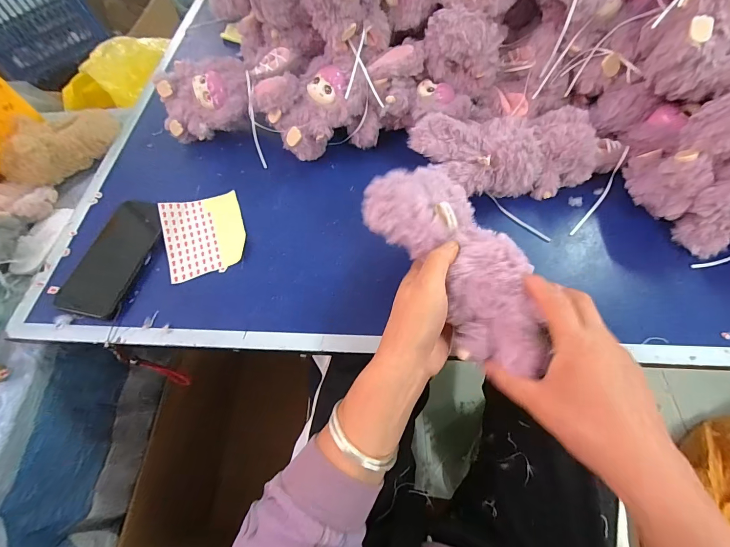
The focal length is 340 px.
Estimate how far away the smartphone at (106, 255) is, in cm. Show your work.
Opposite edges: (156, 203), (77, 314)
Physical size across the view ≈ 17.0 cm
Size in pixels = √((156 - 77)² + (314 - 203)²) = 136 px
Distance = focal length × physical size / size in pixels = 340 × 17.0 / 136 = 42.5 cm
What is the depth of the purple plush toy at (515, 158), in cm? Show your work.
Opposite edges: (414, 151), (618, 141)
Physical size across the view ≈ 25.5 cm
Size in pixels = √((618 - 414)² + (151 - 141)²) = 204 px
Distance = focal length × physical size / size in pixels = 340 × 25.5 / 204 = 42.5 cm
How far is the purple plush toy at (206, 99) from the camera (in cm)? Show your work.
Opposite edges: (155, 87), (246, 87)
Physical size across the view ≈ 13.8 cm
Size in pixels = 246 - 155 = 91 px
Distance = focal length × physical size / size in pixels = 340 × 13.8 / 91 = 51.6 cm
